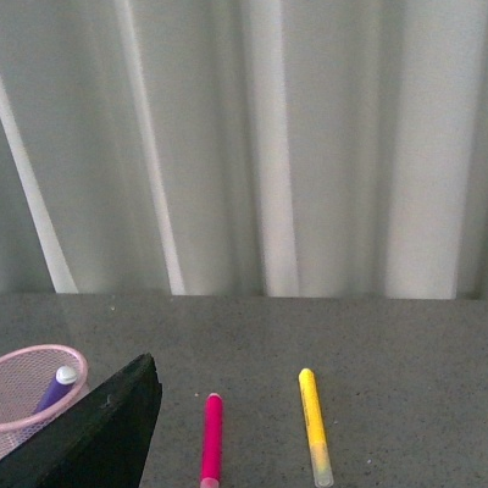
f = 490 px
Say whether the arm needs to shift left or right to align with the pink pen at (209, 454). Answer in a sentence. The pink pen at (209, 454) is positioned to the gripper's left.
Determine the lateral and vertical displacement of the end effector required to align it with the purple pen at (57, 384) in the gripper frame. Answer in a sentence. The sideways and vertical offset from the gripper's axis to the purple pen at (57, 384) is 20.3 cm to the left and 19.8 cm down.
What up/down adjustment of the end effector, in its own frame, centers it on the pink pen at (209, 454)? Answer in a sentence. For the arm to point straight at the pink pen at (209, 454), its up/down shift in the gripper's own frame is 28.4 cm down.
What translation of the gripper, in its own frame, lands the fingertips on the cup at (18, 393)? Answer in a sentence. Using the gripper's own axes, the move from the fingertips to the cup at (18, 393) is 24.7 cm to the left, 22.0 cm down and 21.0 cm forward.
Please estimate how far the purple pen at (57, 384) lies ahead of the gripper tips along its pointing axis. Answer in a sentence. Along where the gripper points, the separation between its tips and the purple pen at (57, 384) is 19.7 cm.
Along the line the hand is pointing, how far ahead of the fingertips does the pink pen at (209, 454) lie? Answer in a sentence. The gripper's remaining advance to be level with the pink pen at (209, 454) is 20.3 cm.
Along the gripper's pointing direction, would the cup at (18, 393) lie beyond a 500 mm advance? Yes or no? no
